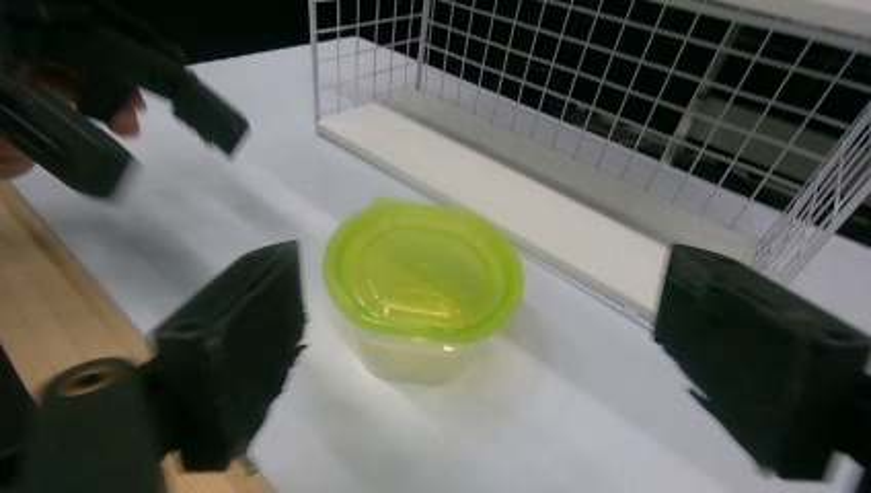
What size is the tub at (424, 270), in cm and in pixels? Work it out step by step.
Actual span ≈ 9.4 cm
Opposite edges: (324, 280), (516, 305)
Span in the image = √((516 − 324)² + (305 − 280)²) = 194 px
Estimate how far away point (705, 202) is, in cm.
43.2
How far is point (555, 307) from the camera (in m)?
0.31
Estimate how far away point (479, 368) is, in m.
0.26
